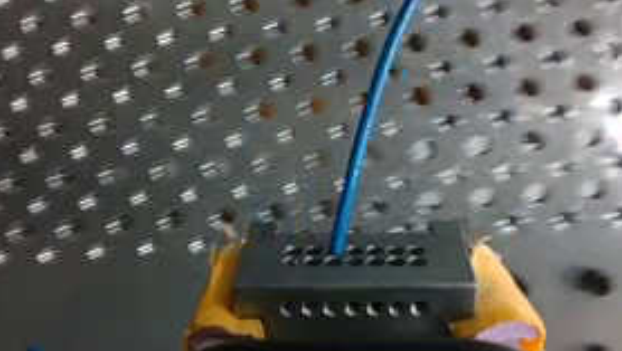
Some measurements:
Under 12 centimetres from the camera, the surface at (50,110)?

No

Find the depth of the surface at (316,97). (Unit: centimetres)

~25 centimetres

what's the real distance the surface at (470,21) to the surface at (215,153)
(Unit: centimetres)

~11 centimetres

